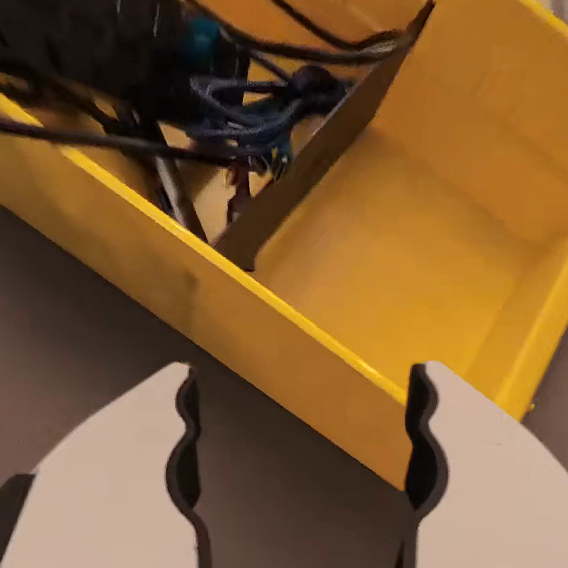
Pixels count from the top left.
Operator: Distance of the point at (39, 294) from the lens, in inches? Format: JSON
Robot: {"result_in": 11.0}
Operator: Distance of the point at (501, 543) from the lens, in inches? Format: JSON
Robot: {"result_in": 2.8}
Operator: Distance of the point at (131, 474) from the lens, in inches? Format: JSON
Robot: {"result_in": 3.5}
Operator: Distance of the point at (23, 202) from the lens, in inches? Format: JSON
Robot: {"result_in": 10.7}
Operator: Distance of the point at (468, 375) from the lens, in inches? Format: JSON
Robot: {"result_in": 12.0}
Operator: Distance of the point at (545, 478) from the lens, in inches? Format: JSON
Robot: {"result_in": 3.4}
